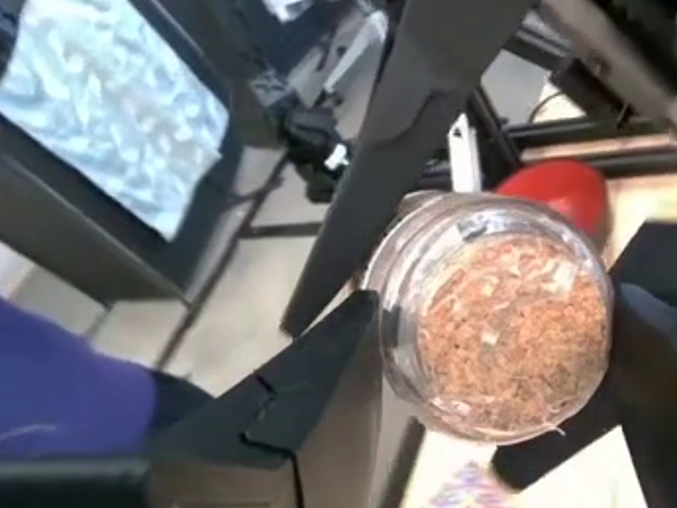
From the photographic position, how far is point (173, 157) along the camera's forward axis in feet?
8.279

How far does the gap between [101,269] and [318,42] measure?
1.572 metres

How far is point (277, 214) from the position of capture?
2529 mm

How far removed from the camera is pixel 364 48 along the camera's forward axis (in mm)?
2799

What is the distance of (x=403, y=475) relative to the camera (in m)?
0.512

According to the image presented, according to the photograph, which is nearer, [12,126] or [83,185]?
[12,126]

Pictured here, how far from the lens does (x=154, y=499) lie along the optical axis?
0.130ft

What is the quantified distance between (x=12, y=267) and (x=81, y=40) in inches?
36.35

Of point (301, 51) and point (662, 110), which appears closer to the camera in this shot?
point (662, 110)

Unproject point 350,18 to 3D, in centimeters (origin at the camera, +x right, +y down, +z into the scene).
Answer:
(6.3, -115.9, 311.5)

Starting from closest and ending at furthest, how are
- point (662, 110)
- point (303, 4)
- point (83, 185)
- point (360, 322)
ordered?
point (360, 322) < point (662, 110) < point (83, 185) < point (303, 4)

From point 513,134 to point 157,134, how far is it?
2.053 m

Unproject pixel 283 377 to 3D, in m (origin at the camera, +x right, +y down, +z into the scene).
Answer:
(-0.006, 0.014, 0.076)

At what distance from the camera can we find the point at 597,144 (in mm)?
592

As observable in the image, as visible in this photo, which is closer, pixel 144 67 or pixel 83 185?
pixel 83 185

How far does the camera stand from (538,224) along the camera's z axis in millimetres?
100

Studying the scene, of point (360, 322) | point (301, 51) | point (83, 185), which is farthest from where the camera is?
point (301, 51)

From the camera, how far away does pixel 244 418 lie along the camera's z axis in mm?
68

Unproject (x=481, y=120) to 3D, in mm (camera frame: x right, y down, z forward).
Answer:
(134, -125, 580)

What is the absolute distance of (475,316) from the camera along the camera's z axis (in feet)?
0.314

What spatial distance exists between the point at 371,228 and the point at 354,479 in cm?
4.3

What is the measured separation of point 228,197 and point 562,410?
2.690 meters

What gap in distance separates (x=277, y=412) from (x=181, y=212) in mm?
2495
